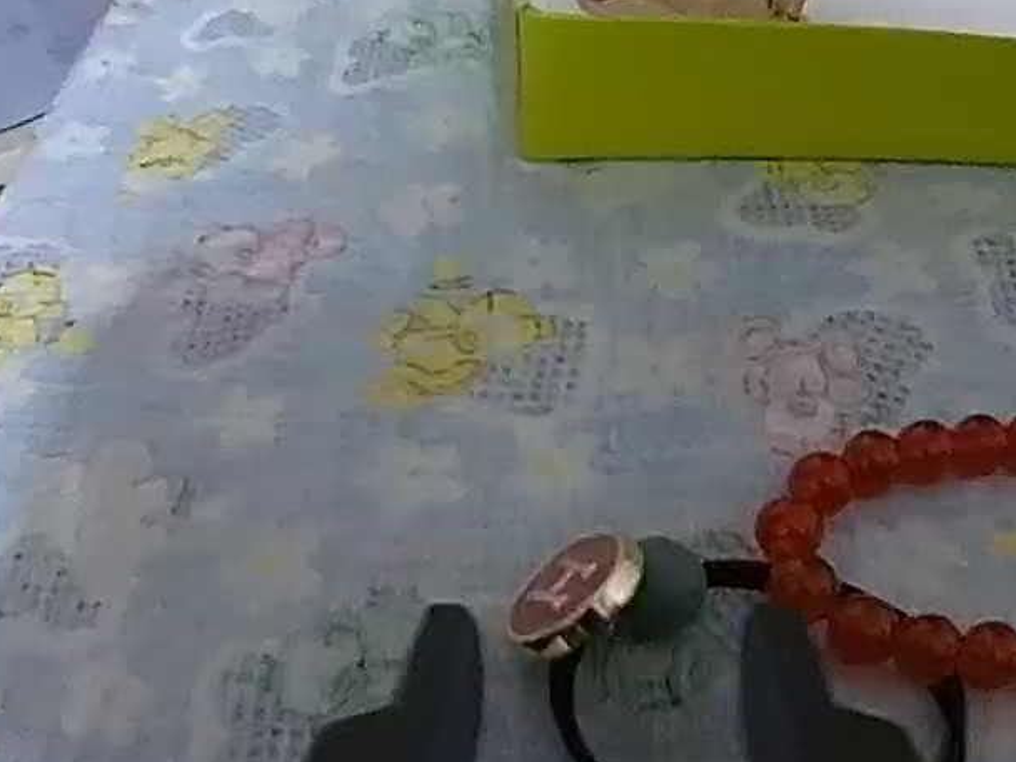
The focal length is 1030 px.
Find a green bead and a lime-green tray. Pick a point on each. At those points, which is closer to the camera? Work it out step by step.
Green bead: pixel (671, 572), depth ≈ 13.3 cm
Lime-green tray: pixel (809, 90), depth ≈ 18.9 cm
Depths: 13.3 < 18.9
Answer: green bead
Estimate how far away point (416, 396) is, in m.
0.162
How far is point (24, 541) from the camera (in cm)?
14.1
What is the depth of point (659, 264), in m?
0.183
